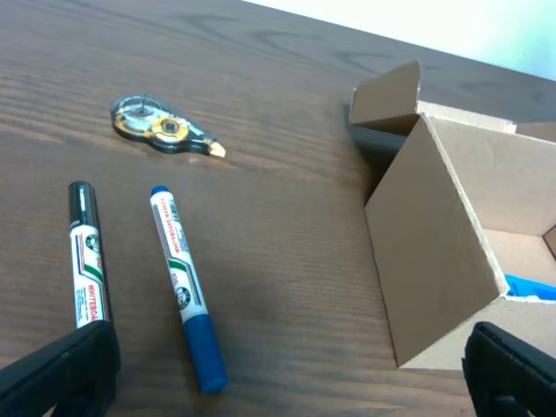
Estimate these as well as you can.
(1) Starting at the middle of the photo, does the path to the box near x=513, y=198 head away from or towards the right border?
Solution: Towards.
(2) If you faced the camera, which of your ears, left or right, would be farther from the box near x=513, y=198?
Solution: Right.
